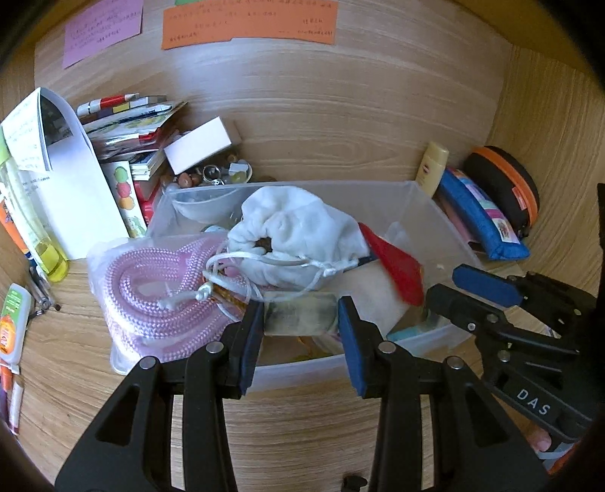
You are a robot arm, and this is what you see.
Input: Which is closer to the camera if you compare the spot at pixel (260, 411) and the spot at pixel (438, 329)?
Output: The spot at pixel (438, 329)
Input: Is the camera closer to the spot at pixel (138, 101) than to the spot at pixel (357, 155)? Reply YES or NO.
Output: YES
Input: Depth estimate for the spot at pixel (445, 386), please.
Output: 55 mm
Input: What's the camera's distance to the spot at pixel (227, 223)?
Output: 233 mm
